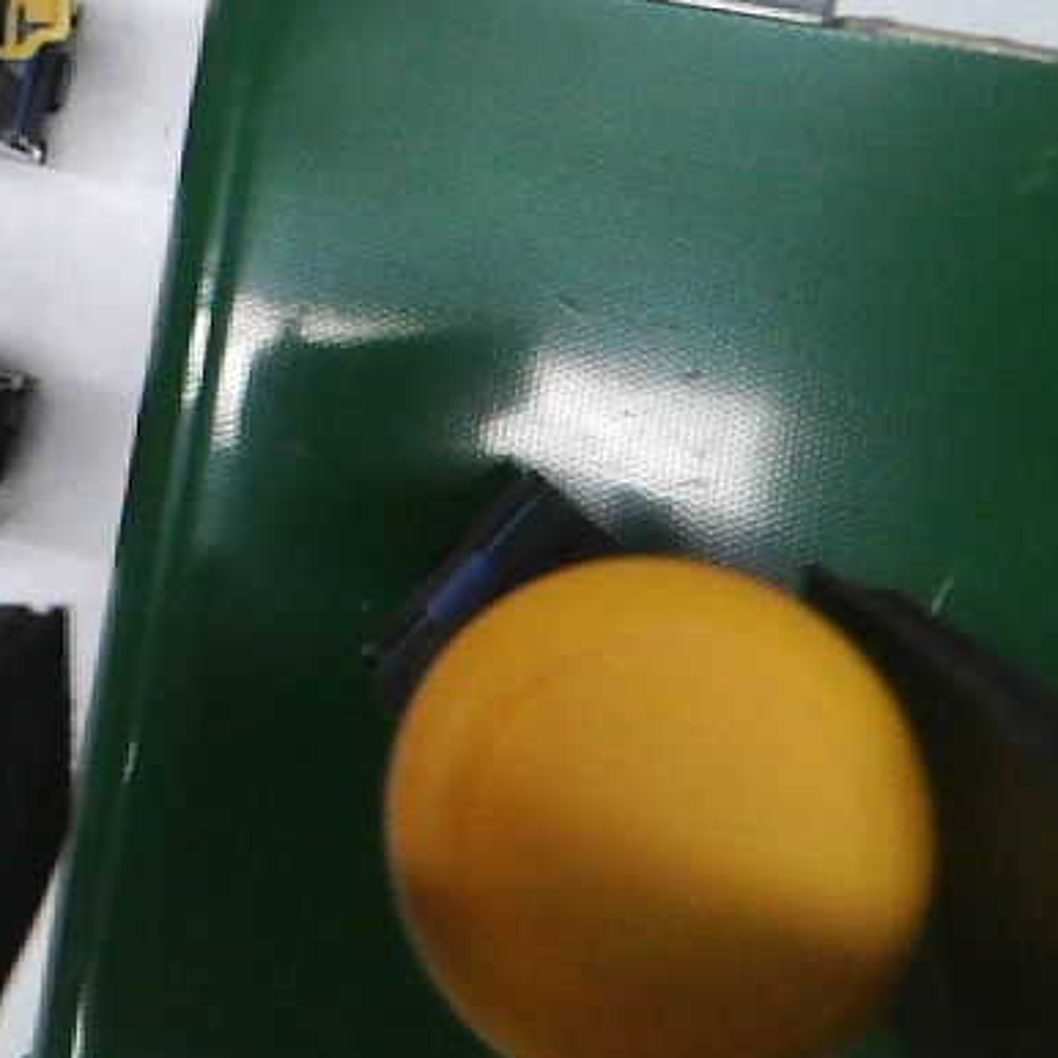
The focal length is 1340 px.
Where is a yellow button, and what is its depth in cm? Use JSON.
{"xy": [661, 812], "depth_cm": 9.9}
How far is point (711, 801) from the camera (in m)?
0.10
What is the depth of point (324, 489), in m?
0.17
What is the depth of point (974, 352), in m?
0.17
